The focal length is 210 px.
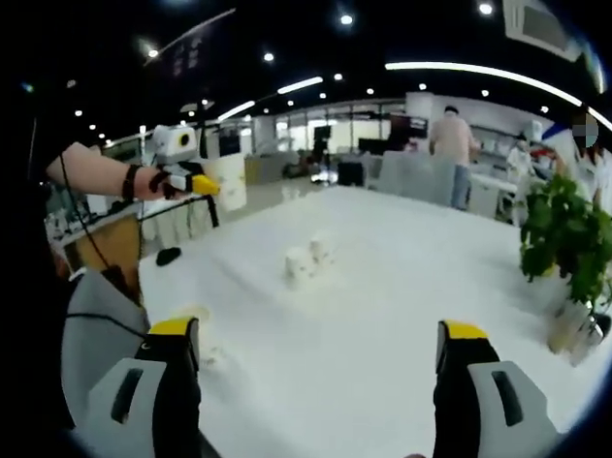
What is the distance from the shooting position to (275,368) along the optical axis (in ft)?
0.83

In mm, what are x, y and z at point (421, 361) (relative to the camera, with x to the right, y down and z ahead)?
(174, 204, 230)

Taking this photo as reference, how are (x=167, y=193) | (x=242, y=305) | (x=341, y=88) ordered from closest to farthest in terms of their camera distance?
1. (x=167, y=193)
2. (x=242, y=305)
3. (x=341, y=88)

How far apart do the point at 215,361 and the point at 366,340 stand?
0.24 metres

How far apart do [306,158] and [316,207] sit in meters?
5.40

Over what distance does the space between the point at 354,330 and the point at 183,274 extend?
1.501 ft

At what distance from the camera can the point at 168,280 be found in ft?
1.52

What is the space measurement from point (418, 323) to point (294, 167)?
5920mm

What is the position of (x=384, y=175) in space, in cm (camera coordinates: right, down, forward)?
(46.4, -31.9, 113.2)

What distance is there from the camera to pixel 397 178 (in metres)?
1.08

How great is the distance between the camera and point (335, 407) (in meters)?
0.19

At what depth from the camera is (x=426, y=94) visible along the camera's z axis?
3.56m

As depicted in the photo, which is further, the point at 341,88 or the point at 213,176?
the point at 341,88

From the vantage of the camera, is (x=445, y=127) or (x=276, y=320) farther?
(x=445, y=127)

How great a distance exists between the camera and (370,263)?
0.50 m

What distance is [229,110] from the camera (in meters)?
5.42

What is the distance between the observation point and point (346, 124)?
5571 mm
